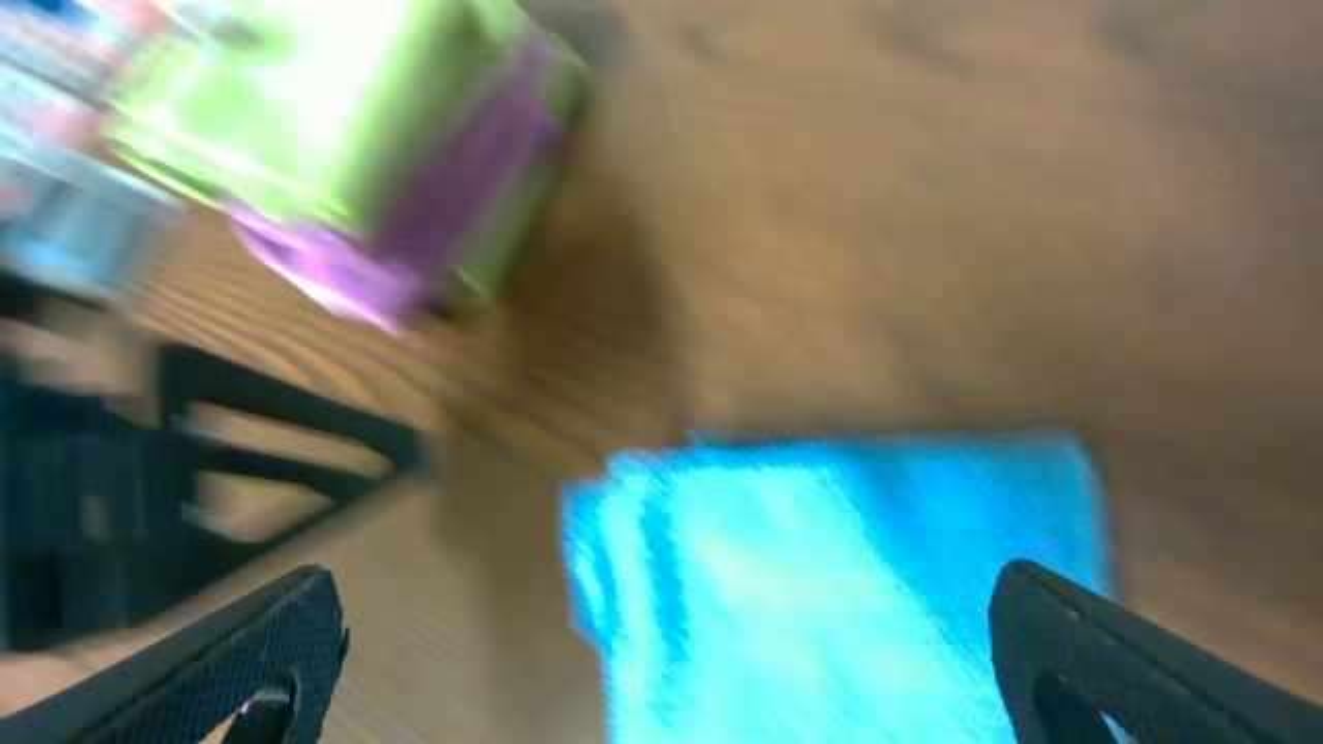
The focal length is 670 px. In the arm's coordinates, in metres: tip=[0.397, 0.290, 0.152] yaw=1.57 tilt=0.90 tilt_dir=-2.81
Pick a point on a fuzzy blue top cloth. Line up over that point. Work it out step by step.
Fuzzy blue top cloth: at (782, 567)
Going straight down, the gripper lands at: (834, 638)
Error right in the image ≈ -0.008 m
Error up in the image ≈ 0.021 m
Image right, in the arm's axes = (cos(yaw), sin(yaw)) = (cos(1.57), sin(1.57)) = (0.001, 1.000)
Image up, in the arm's axes = (-sin(yaw), cos(yaw)) = (-1.000, 0.001)
Move = error right · image right + error up · image up = -0.008 · (0.001, 1.000) + 0.021 · (-1.000, 0.001) = (-0.021, -0.008) m
Target = tip + move = (0.397, 0.290) + (-0.021, -0.008) = (0.376, 0.282) m
Distance to move = √((-0.021)² + (-0.008)²) = 0.022 m
Lined up before the move (within 0.02 m)? 0.022 ≥ 0.02, so no
